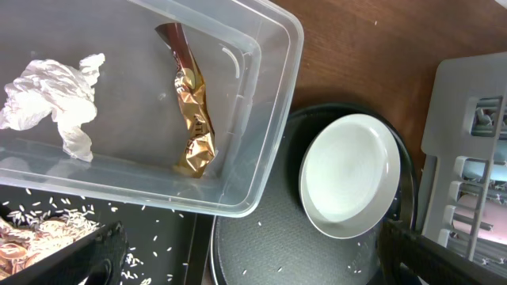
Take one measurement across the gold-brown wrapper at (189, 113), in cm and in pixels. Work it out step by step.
Real size: about 15.8 cm
Opposite edges: (177, 23), (198, 177)
Size in the image = sqrt((198 - 177)^2 + (177 - 23)^2) = 155 px
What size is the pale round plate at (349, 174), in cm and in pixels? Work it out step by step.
Real size: about 18.8 cm
Opposite edges: (349, 115), (349, 237)
Size in the image = 237 - 115 = 122 px
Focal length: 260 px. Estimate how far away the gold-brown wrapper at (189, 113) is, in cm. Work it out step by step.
Depth = focal length * real size / size in the image = 260 * 15.8 / 155 = 26.5 cm
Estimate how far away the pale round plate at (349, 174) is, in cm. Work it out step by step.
Depth = focal length * real size / size in the image = 260 * 18.8 / 122 = 40.1 cm
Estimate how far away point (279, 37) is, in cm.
25.0
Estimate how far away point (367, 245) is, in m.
0.431
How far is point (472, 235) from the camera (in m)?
0.379
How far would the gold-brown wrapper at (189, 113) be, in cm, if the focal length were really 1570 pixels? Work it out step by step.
Depth = focal length * real size / size in the image = 1570 * 15.8 / 155 = 160.0 cm
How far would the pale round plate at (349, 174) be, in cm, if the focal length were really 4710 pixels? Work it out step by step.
Depth = focal length * real size / size in the image = 4710 * 18.8 / 122 = 725.8 cm
